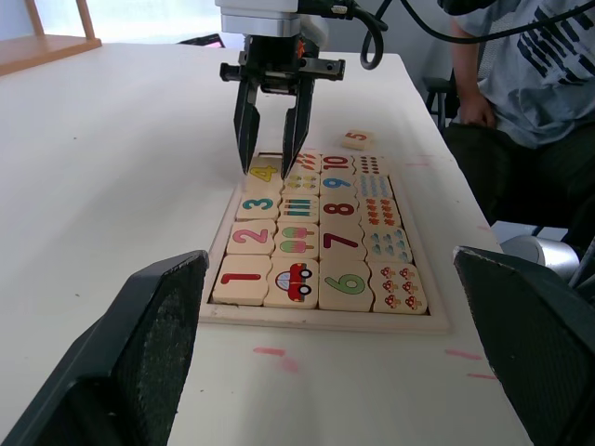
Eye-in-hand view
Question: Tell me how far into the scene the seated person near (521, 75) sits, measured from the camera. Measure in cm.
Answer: 86.9 centimeters

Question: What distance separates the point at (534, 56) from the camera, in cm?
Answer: 83.7 centimeters

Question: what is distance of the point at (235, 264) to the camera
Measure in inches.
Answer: 8.3 inches

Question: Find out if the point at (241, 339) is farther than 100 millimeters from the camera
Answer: yes

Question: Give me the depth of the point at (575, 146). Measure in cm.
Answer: 81.6 centimeters

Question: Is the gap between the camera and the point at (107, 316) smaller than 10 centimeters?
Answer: yes

